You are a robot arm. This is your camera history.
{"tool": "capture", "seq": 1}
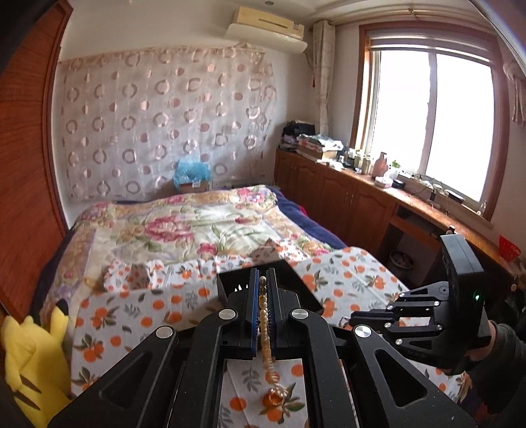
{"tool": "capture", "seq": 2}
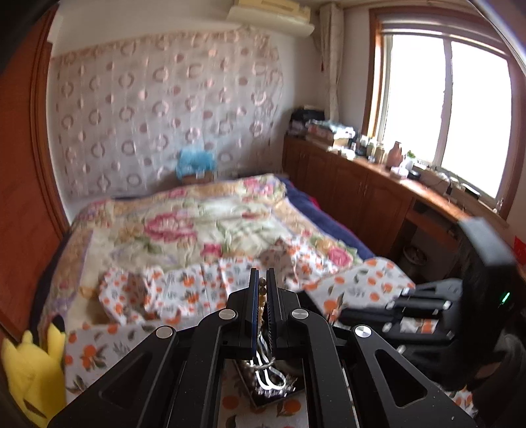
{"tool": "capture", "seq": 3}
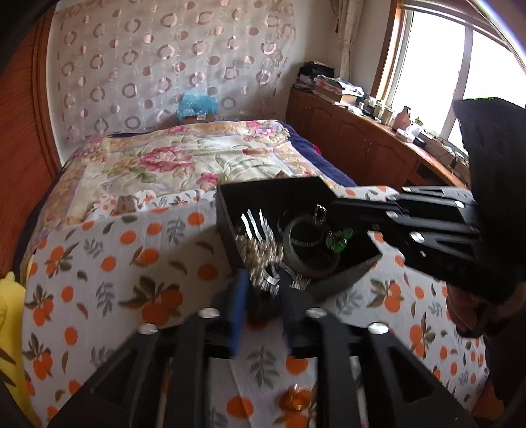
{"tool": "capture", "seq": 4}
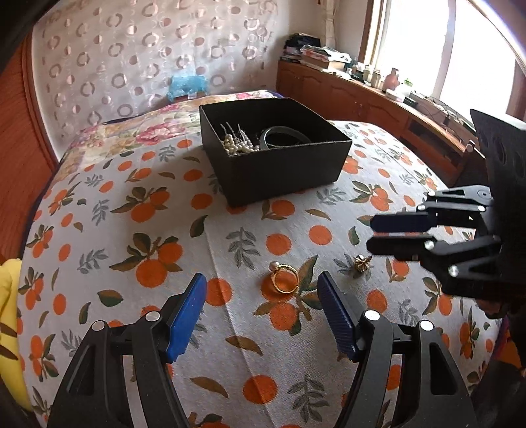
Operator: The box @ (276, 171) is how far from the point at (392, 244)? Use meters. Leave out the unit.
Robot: 0.11
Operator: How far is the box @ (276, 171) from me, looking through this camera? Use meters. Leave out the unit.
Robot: 0.17
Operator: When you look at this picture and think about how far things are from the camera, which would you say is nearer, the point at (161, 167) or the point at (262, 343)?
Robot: point at (262, 343)
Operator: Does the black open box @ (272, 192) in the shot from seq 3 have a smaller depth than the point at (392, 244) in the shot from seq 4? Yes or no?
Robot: No
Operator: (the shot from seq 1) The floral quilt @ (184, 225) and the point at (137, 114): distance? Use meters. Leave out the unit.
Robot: 1.27
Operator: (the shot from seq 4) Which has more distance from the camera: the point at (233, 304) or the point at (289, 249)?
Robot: point at (289, 249)
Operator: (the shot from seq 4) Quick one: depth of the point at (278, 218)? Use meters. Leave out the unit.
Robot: 0.18
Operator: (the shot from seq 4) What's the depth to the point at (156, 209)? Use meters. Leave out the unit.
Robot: 0.17
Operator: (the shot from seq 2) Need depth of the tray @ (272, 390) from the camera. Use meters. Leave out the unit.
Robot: 0.17
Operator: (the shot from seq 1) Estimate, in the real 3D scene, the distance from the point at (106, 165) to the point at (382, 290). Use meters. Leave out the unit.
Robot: 2.17
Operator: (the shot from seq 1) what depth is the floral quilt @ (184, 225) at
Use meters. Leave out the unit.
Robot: 1.06
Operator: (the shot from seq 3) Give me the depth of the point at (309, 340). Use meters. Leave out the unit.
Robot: 0.07
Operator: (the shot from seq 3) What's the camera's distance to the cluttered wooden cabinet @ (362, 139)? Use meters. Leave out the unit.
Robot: 1.28
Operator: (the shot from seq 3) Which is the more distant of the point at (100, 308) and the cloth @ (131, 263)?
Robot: cloth @ (131, 263)
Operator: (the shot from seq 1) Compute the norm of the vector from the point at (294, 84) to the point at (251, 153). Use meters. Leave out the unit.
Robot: 0.99
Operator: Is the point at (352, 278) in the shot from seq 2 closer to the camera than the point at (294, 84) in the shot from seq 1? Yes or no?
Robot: Yes
